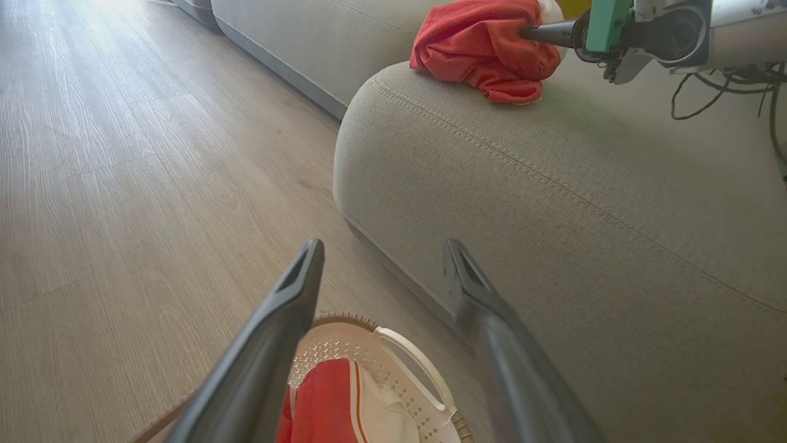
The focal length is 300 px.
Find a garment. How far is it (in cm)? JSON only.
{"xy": [471, 50], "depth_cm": 32.5}
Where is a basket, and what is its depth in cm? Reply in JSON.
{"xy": [345, 336], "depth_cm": 36.0}
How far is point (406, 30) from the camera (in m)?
0.641
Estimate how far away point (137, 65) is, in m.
1.053
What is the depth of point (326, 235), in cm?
62.2
